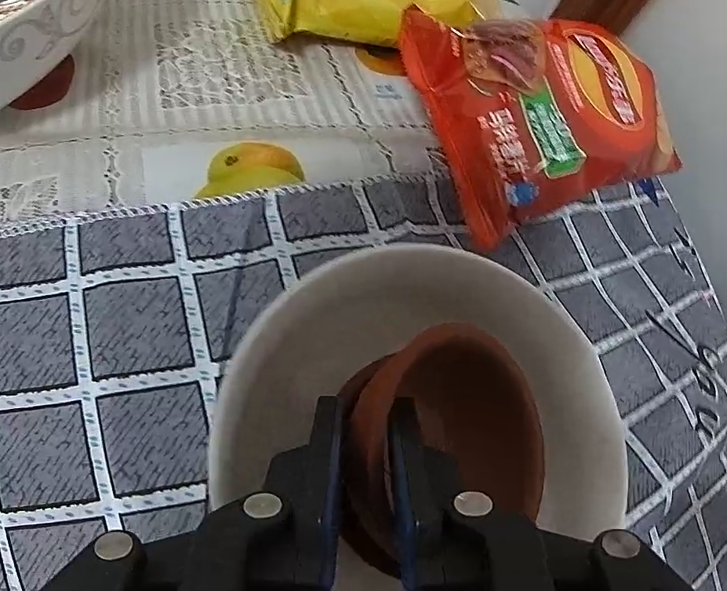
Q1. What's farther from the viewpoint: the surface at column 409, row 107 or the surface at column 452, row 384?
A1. surface at column 409, row 107

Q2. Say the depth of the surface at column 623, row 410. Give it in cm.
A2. 20.2

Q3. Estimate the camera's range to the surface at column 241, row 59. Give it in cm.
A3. 23.1

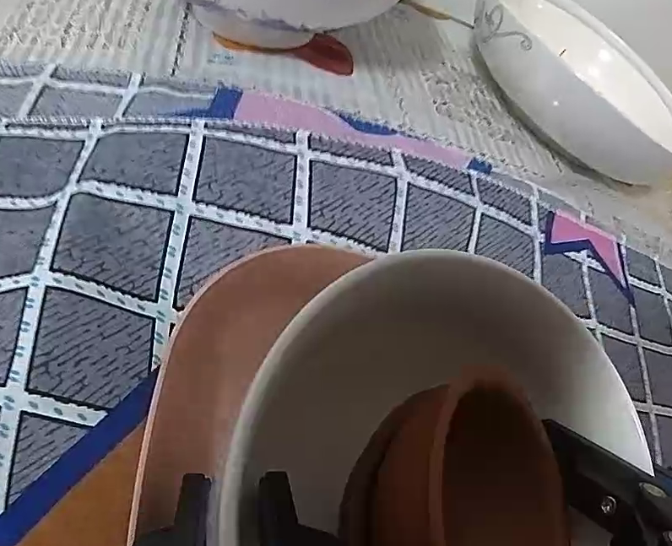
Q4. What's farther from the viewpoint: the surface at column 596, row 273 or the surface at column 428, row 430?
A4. surface at column 596, row 273

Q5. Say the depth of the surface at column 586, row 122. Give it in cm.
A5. 27.8

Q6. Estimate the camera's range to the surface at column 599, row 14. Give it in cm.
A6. 39.7

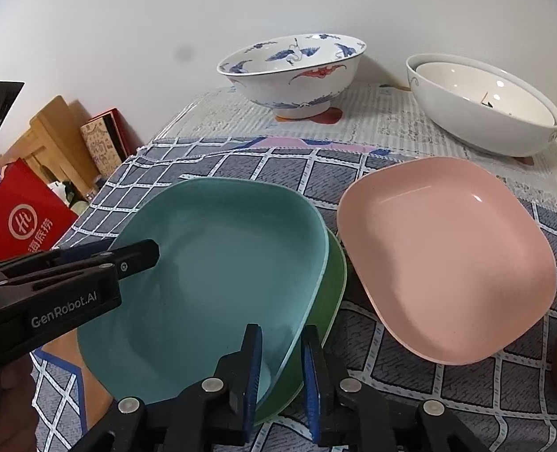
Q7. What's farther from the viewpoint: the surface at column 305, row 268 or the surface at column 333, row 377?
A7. surface at column 305, row 268

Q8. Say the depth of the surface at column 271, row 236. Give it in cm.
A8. 16.5

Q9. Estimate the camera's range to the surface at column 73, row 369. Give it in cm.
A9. 15.7

